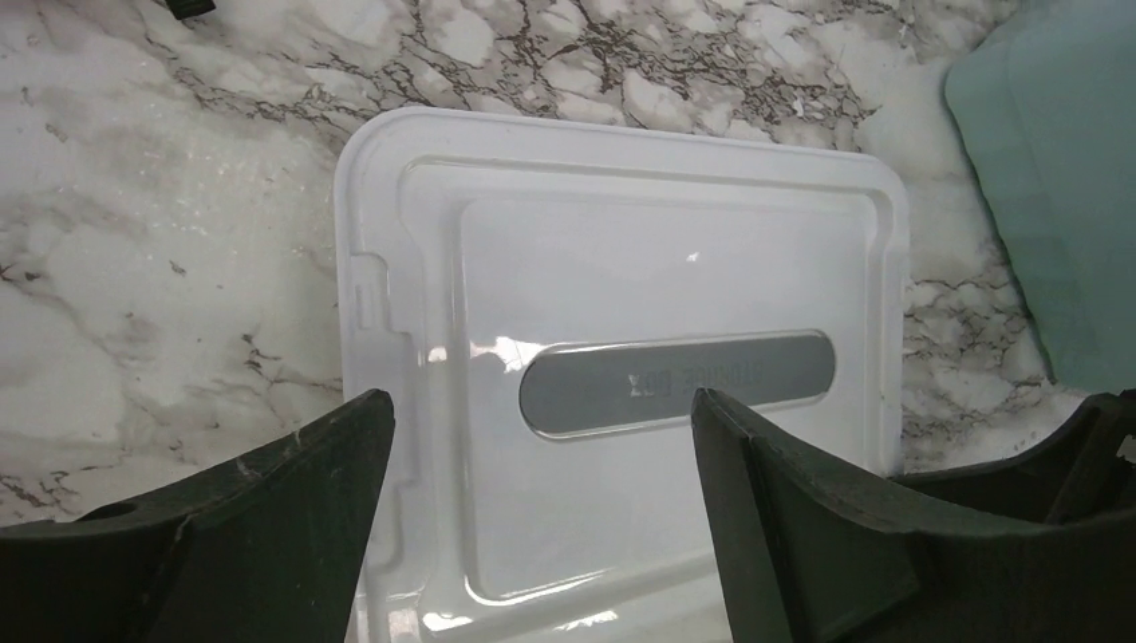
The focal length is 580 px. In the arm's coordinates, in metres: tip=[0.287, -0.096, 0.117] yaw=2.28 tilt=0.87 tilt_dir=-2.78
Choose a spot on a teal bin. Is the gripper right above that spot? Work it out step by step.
Teal bin: at (1042, 86)
Going straight down, the gripper lands at: (467, 359)
Gap right in the picture ≈ 0.272 m
Gap up in the picture ≈ 0.128 m
Picture right, in the arm's axes = (cos(yaw), sin(yaw)) = (cos(2.28), sin(2.28)) = (-0.651, 0.759)
Picture up, in the arm's axes = (-sin(yaw), cos(yaw)) = (-0.759, -0.651)
Move = gap right * picture right + gap up * picture up = 0.272 * (-0.651, 0.759) + 0.128 * (-0.759, -0.651) = (-0.274, 0.123) m
New position = tip + move = (0.287, -0.096) + (-0.274, 0.123) = (0.013, 0.027) m
Length of the move = sqrt((-0.274)^2 + 0.123^2) = 0.300 m
Lined up (within 0.02 m)? 0.300 >= 0.02, so no
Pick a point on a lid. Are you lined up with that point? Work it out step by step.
Lid: at (594, 268)
Going straight down, the gripper lands at: (467, 359)
Gap right in the picture ≈ 0.057 m
Gap up in the picture ≈ 0.037 m
Picture right, in the arm's axes = (cos(yaw), sin(yaw)) = (cos(2.28), sin(2.28)) = (-0.651, 0.759)
Picture up, in the arm's axes = (-sin(yaw), cos(yaw)) = (-0.759, -0.651)
Move = gap right * picture right + gap up * picture up = 0.057 * (-0.651, 0.759) + 0.037 * (-0.759, -0.651) = (-0.065, 0.019) m
New position = tip + move = (0.287, -0.096) + (-0.065, 0.019) = (0.222, -0.077) m
Length of the move = sqrt((-0.065)^2 + 0.019^2) = 0.068 m
Lined up (within 0.02 m)? 0.068 >= 0.02, so no
